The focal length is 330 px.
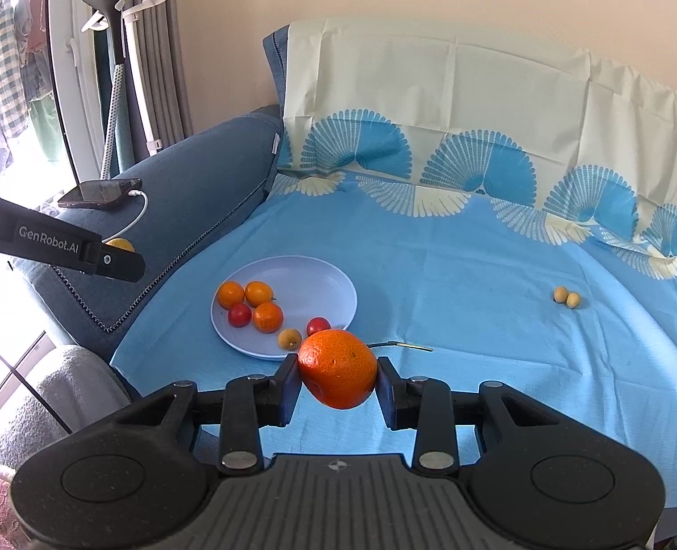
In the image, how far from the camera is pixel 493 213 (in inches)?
25.47

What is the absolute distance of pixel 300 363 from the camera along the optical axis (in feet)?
0.420

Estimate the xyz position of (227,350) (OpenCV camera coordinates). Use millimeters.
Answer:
(-140, 94, 397)

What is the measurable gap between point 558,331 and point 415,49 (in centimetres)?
62.5

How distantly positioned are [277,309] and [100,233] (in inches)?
10.60

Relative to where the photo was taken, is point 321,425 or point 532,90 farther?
point 532,90

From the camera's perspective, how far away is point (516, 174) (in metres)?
0.653

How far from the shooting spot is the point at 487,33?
0.531 m

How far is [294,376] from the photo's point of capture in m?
0.117

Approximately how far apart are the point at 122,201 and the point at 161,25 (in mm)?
827

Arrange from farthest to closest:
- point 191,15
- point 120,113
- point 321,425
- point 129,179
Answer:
1. point 191,15
2. point 120,113
3. point 129,179
4. point 321,425

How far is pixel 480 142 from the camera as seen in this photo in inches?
25.50

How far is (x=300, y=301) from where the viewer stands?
46.4cm

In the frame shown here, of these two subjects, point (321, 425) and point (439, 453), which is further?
point (321, 425)

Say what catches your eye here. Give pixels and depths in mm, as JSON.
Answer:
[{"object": "orange", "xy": [337, 368], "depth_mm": 123}, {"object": "plate", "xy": [316, 276], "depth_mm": 500}]

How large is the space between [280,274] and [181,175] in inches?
9.85

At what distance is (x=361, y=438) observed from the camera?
1.025ft

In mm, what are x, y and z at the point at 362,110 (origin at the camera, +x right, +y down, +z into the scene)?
(53, -370, 687)
